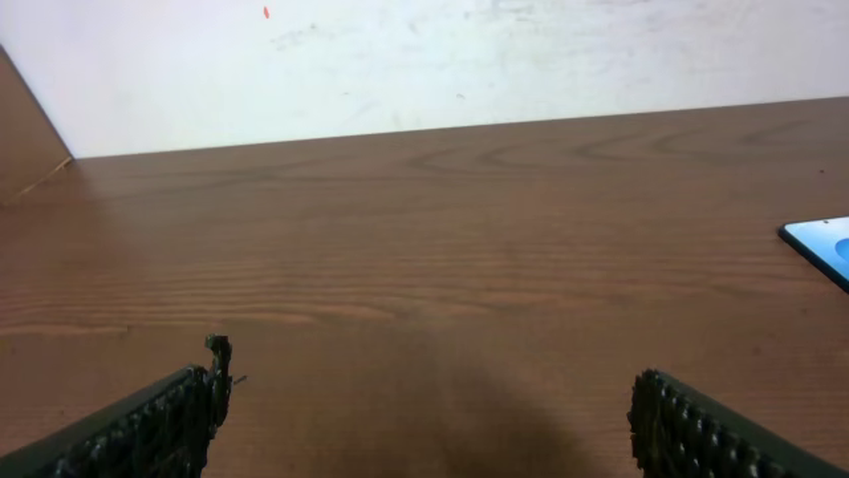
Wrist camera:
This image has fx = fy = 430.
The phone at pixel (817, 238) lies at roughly 335 mm from the camera.
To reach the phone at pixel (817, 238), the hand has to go right.
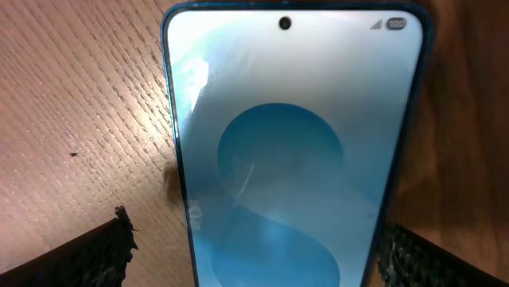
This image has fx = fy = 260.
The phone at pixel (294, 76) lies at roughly 81 mm from the camera.
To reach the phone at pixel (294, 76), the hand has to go right.
